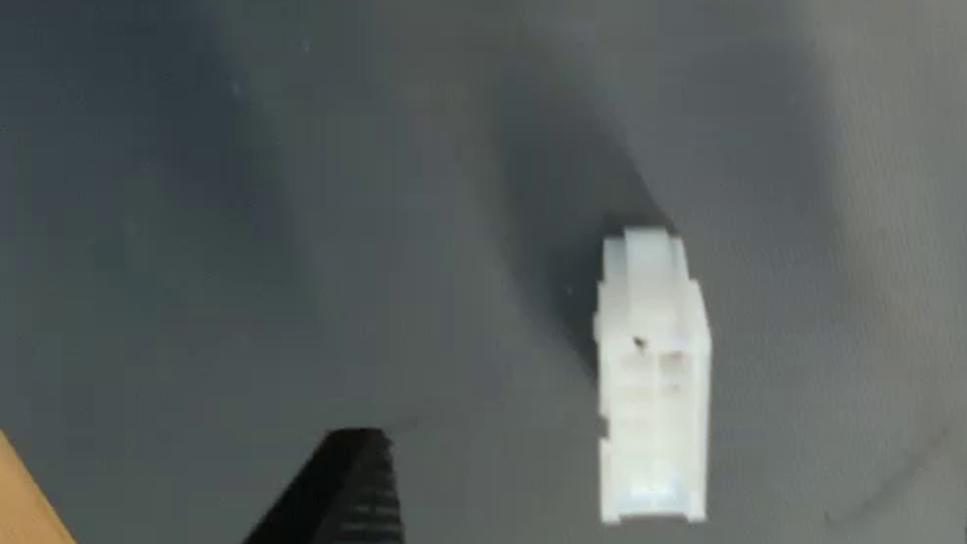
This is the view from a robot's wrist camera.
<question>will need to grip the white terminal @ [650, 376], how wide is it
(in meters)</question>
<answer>Something like 0.012 m.</answer>
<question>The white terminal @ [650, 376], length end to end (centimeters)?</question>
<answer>My estimate is 3.3 cm.</answer>
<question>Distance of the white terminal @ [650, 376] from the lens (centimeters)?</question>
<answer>12.8 cm.</answer>
